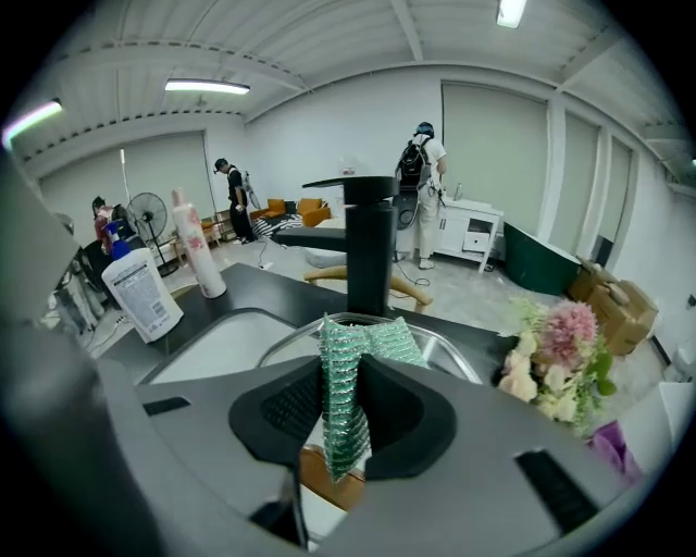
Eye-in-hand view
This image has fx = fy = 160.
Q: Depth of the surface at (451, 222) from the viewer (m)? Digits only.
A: 1.669
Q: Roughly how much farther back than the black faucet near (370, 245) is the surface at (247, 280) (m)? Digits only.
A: 0.182
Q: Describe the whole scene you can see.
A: A wide fisheye view shows a large white room with people wearing backpacks, a standing fan, orange chairs, a white cabinet, a dark green tub and cardboard boxes. Close by is a dark counter with a sink, a tall tap, bottles and a bunch of flowers. The gripper's dark jaws are around a shiny green textured item.
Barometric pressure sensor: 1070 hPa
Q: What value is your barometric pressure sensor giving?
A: My barometric pressure sensor reads 1070 hPa.
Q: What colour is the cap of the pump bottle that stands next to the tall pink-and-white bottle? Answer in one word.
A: Blue
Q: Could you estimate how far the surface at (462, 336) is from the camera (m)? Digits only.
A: 0.183
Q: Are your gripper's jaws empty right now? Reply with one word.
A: No
